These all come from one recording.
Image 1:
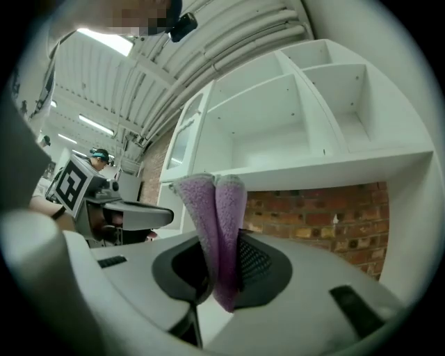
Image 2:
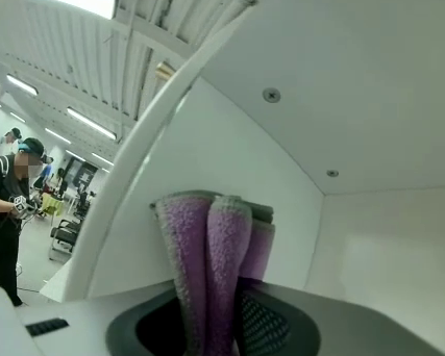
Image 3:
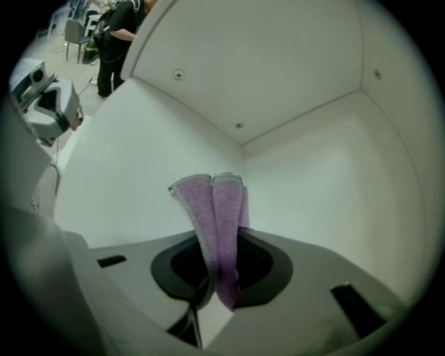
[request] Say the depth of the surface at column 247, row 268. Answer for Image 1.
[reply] 7.3 centimeters
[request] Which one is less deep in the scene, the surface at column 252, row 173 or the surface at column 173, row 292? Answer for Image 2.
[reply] the surface at column 173, row 292
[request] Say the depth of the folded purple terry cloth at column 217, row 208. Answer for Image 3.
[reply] 8.7 centimeters
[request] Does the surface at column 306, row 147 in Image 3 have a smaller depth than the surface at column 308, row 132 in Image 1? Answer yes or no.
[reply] yes
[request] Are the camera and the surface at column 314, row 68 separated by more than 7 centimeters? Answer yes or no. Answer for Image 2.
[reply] yes
